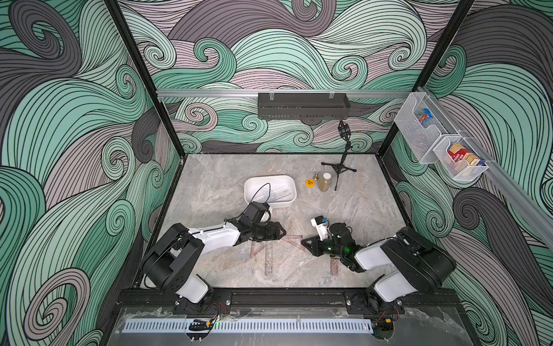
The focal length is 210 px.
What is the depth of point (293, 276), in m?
0.810
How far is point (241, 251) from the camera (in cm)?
87.1
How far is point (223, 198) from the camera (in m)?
1.048
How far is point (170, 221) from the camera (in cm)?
96.4
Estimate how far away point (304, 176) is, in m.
1.127
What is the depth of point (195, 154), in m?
1.244
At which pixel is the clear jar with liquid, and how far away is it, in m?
(325, 183), 1.005 m
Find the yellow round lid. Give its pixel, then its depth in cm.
(309, 182), 109.9 cm
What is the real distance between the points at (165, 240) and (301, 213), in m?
0.640
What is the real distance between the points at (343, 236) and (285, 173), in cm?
52.1
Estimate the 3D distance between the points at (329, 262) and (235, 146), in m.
0.783
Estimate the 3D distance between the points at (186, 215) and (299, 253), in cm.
54.0
